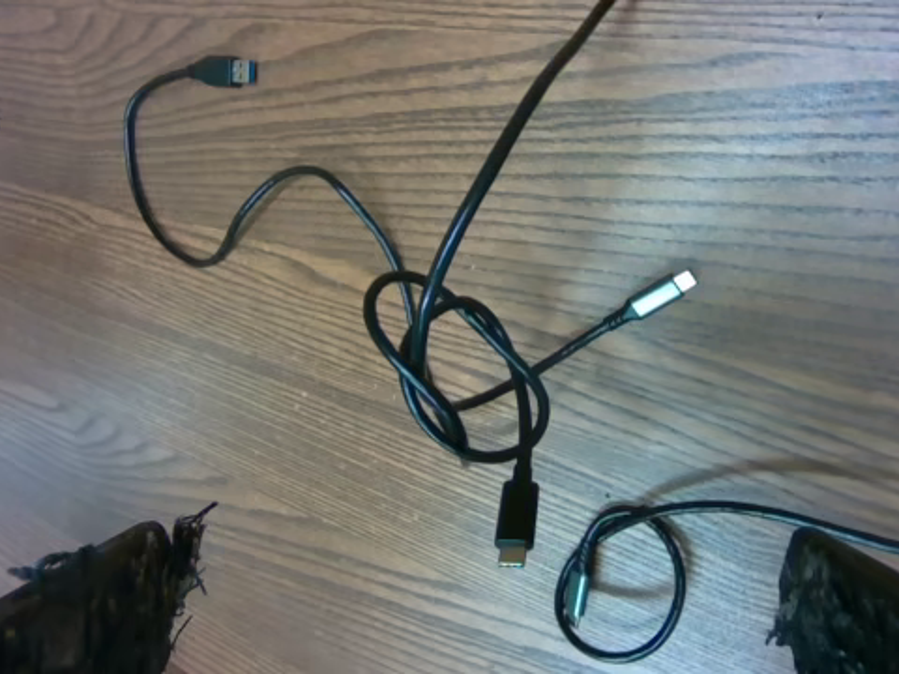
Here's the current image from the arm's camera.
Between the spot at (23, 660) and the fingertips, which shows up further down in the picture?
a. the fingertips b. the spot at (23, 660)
b

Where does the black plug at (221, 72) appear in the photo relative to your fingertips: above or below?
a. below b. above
b

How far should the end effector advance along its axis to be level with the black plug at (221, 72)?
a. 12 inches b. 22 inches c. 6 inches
a

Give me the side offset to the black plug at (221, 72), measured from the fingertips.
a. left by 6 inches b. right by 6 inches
a

